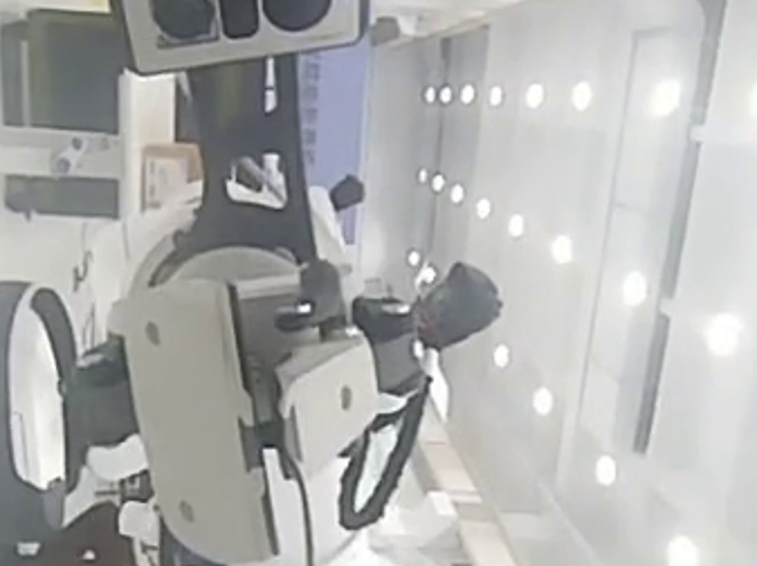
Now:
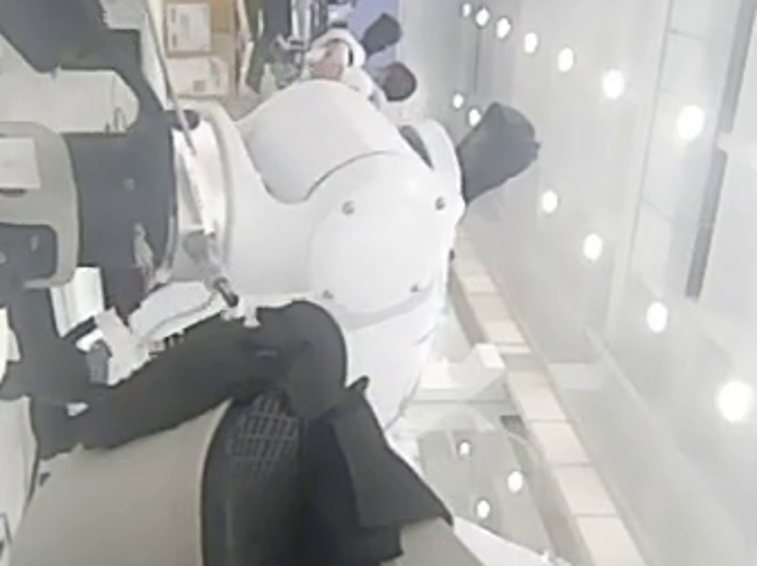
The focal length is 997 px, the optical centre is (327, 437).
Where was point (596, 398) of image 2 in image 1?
[547, 549]
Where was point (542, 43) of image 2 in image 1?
[495, 209]
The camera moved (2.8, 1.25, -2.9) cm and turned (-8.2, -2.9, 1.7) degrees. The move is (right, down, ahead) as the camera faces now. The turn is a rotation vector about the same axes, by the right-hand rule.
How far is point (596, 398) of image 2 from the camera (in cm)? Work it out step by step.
Same point in image 1: (547, 549)
Lens distortion: small
Corrected for the turn = (547, 549) rotated by (8.2, 2.9, -1.7) degrees = (600, 399)
Parallax in x = 600 - 596 = 4 px, too small to triangulate
Depth by eye ≈ 699.1 cm
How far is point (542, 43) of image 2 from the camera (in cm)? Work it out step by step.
Same point in image 1: (495, 209)
Lens distortion: small
Corrected for the turn = (495, 209) rotated by (8.2, 2.9, -1.7) degrees = (547, 43)
Parallax in x = 547 - 542 = 5 px, too small to triangulate
Depth by eye ≈ 720.4 cm
